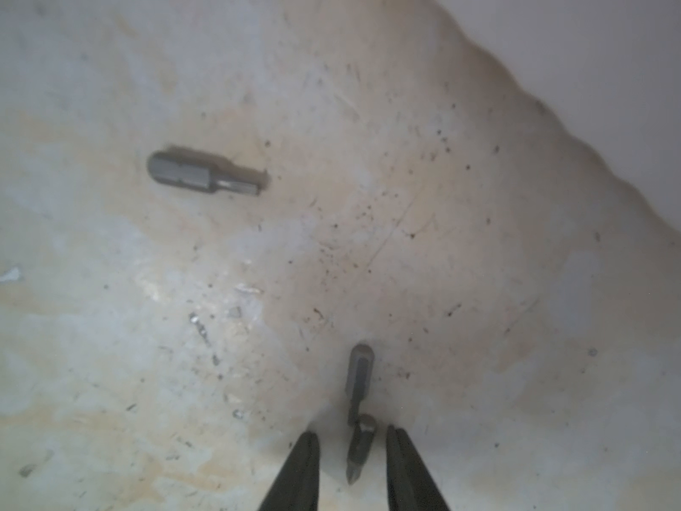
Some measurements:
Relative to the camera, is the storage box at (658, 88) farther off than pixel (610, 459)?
no
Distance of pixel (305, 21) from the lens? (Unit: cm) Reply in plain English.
Looking through the camera, pixel (305, 21) is about 6.7 centimetres away.
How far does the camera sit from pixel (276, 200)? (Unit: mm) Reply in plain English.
Pixel (276, 200) lies at roughly 76 millimetres from the camera.
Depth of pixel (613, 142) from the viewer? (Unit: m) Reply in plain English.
Seen from the camera, pixel (613, 142) lies at a depth of 0.069 metres.
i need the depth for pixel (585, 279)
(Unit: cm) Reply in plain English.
Relative to the camera, pixel (585, 279) sits at a depth of 8.1 centimetres.
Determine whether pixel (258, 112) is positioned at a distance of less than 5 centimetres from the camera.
no
